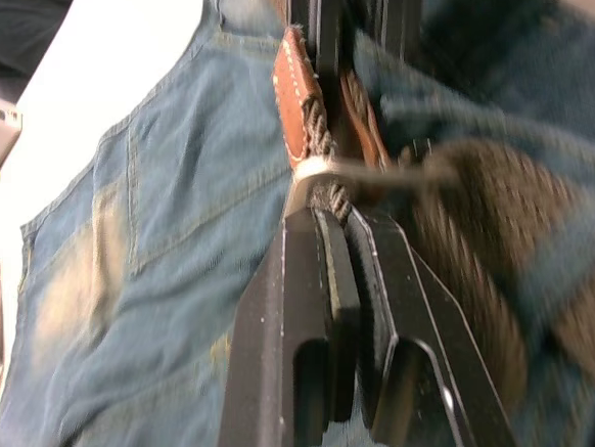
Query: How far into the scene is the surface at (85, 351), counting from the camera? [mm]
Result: Around 310 mm.
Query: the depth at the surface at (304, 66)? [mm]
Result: About 108 mm.
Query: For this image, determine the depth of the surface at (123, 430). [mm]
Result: 249 mm, roughly.
